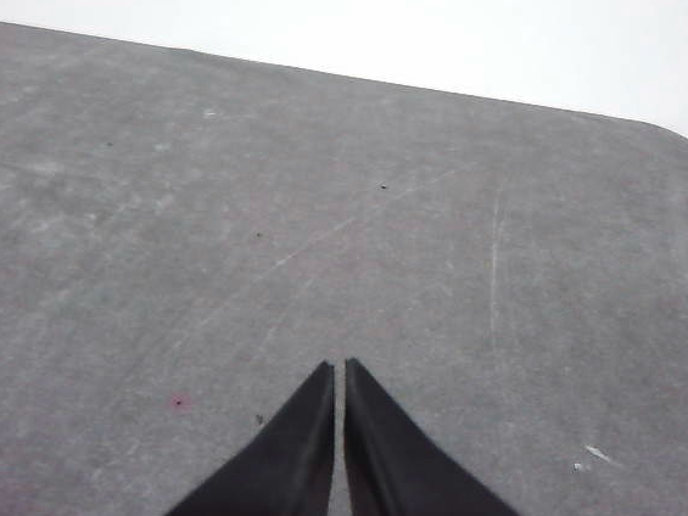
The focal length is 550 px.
Depth estimate for the spot at x=409, y=88, please. No need to be exact.
approx. 685 millimetres

I want the depth gap: how far behind the spot at x=289, y=135 is the spot at x=99, y=5? No need to be exact.
approx. 145 millimetres

Check whether the distance from the camera to the spot at x=222, y=147 is below 1100 millimetres. True or false?
true

how far is it the spot at x=56, y=76 to the spot at x=99, y=5
No need to be exact.
approx. 162 millimetres

From where the camera is, is the spot at x=168, y=454 the more distant one compared to the spot at x=518, y=104? True or false?
false

What's the camera depth reading for the spot at x=56, y=76? No need to be exact.
approx. 552 millimetres

Using depth, how far is the spot at x=222, y=147 from the spot at x=289, y=135? No need to be exact.
approx. 71 millimetres

